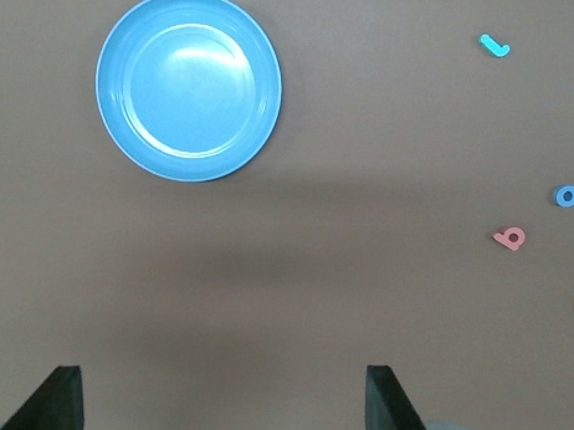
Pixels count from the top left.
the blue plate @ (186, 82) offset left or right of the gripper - left by 7 cm
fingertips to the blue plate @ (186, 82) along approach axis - 37 cm
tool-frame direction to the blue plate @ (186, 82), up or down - up
